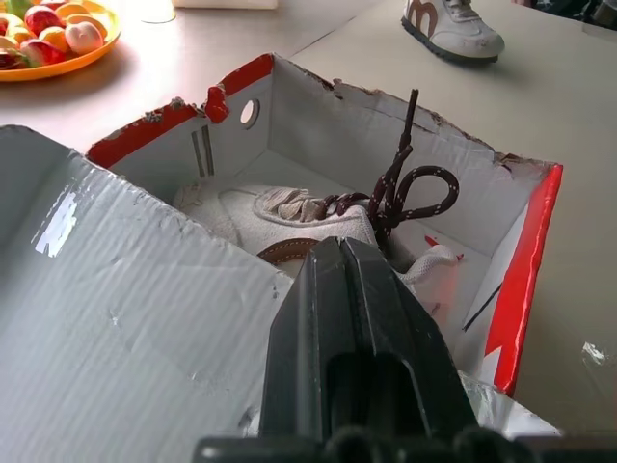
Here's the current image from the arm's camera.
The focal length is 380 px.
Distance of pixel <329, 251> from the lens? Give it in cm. 9.0 centimeters
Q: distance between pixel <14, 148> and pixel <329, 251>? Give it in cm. 10.3 centimeters
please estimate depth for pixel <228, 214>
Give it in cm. 16.0 centimeters
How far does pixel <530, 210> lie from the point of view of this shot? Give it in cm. 16.2 centimeters
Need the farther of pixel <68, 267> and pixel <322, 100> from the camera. Pixel <322, 100>
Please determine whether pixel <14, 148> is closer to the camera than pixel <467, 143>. Yes
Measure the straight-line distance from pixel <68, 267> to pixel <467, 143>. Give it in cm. 16.6 centimeters
